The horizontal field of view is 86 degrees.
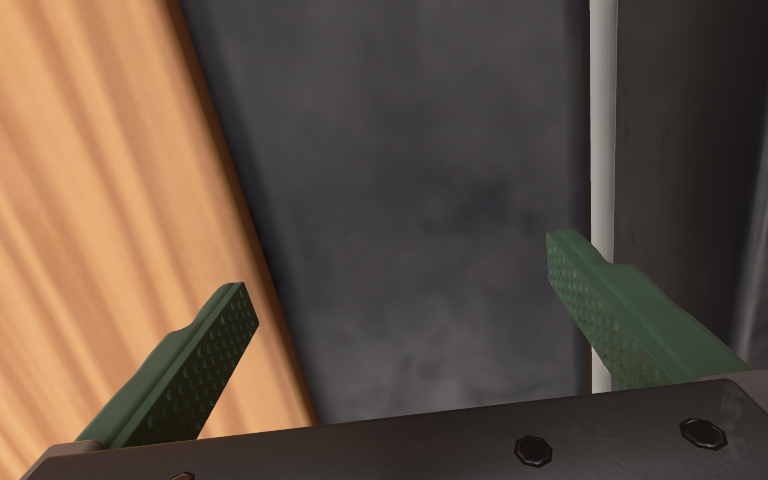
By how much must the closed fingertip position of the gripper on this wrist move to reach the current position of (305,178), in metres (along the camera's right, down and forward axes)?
(-0.037, -0.041, 0.021)

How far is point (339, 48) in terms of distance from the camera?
0.152m

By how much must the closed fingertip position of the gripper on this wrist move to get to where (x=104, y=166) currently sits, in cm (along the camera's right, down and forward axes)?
(-11.1, -4.3, 0.6)

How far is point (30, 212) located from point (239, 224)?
8.6 cm

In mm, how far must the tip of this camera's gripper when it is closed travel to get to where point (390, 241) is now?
34

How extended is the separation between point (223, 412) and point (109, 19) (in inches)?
6.92

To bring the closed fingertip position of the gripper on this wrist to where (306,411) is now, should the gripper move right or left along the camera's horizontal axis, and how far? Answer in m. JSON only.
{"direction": "left", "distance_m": 0.043}

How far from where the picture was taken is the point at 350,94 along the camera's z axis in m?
0.158

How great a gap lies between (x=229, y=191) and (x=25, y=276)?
10.4 cm

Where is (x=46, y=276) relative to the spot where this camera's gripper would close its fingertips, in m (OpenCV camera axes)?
(-0.151, 0.001, 0.027)

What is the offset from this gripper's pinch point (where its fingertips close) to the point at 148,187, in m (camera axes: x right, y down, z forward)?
(-0.096, -0.036, 0.008)

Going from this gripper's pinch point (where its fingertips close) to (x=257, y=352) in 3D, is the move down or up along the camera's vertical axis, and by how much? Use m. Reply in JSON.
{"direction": "down", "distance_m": 0.037}

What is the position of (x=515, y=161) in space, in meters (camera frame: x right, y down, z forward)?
(0.053, -0.032, 0.166)

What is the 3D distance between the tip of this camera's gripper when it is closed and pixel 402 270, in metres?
0.036

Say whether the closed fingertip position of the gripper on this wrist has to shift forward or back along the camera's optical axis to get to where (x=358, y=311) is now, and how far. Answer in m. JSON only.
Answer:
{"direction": "forward", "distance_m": 0.046}

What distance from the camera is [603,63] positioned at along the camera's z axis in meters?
0.307

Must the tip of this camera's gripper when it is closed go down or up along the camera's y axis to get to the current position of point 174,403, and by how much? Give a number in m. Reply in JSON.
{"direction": "down", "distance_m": 0.027}

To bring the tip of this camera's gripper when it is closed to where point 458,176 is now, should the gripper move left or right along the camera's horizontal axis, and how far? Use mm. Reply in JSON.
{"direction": "right", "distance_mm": 27}

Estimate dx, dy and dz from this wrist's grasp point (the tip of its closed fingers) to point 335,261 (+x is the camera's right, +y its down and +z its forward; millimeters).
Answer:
(-26, -5, 36)

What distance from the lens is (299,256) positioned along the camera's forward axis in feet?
0.615
